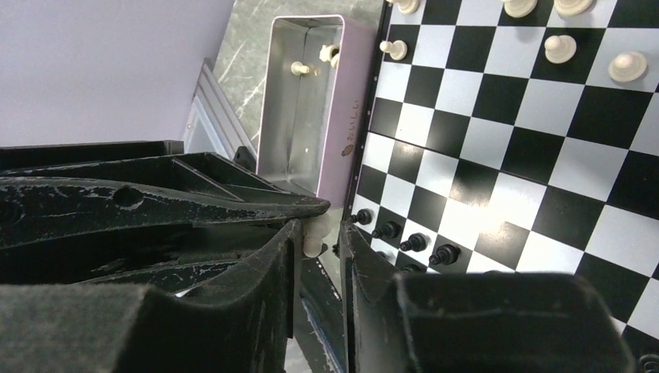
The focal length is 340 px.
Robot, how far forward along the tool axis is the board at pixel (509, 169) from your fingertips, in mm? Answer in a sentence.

Along the tool axis, the board at pixel (509, 169) sits beyond the tool tip by 78 millimetres.

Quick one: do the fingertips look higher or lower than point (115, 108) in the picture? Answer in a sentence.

In the picture, the fingertips appear lower than point (115, 108).

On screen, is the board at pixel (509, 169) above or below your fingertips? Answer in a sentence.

In the photo, the board at pixel (509, 169) is above the fingertips.

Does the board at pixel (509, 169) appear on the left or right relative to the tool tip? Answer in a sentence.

Horizontally, the board at pixel (509, 169) is offset from the gripper to the right.

